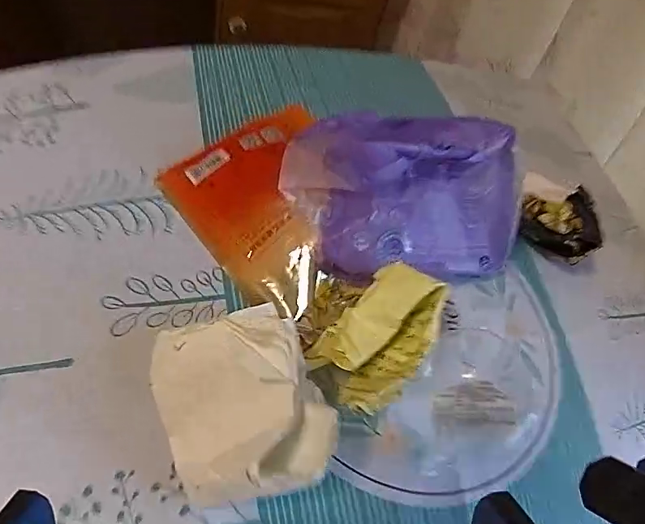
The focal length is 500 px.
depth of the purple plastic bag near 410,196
0.281 m.
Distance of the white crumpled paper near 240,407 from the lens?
0.192 m.
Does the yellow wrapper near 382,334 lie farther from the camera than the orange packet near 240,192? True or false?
False.
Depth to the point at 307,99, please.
0.408 m.
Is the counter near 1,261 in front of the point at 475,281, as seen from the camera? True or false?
True.
